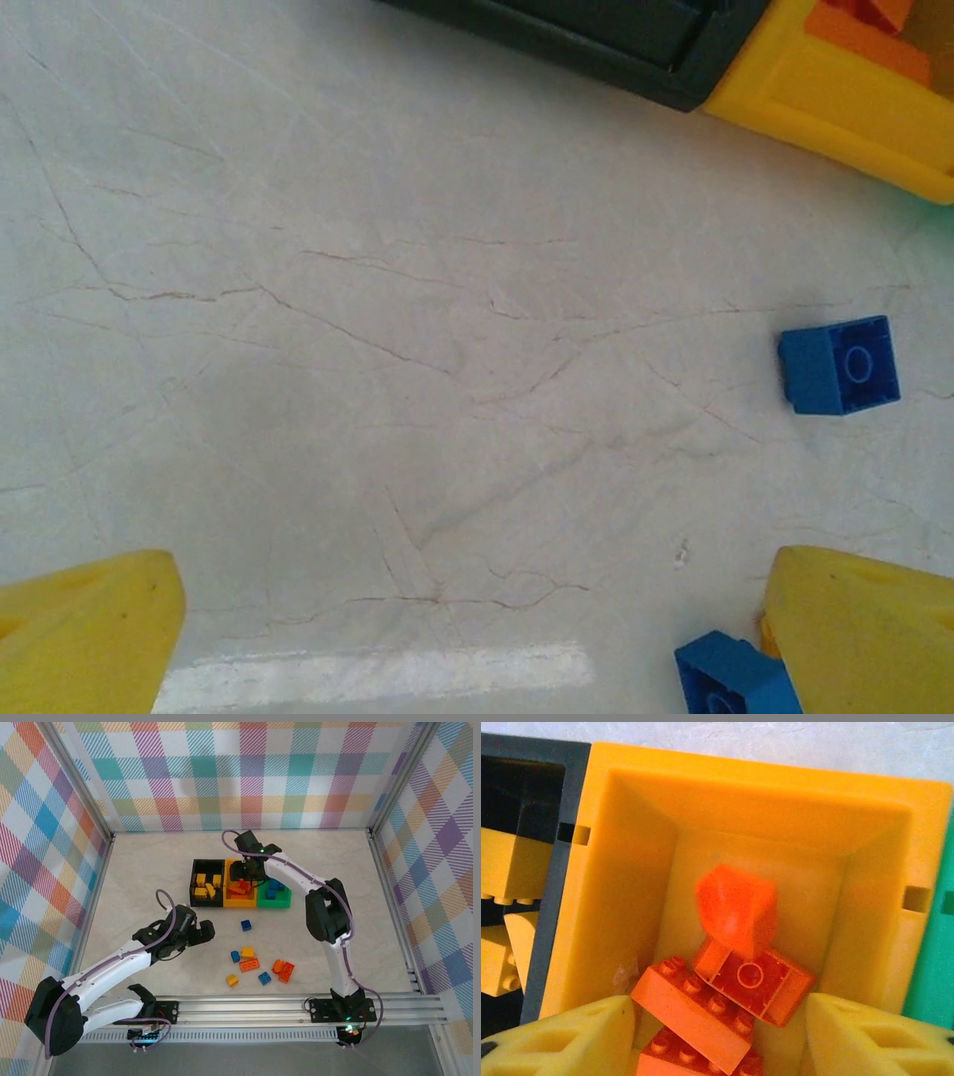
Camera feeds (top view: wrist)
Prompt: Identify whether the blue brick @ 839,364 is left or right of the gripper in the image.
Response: right

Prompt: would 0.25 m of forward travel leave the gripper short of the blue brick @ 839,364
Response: no

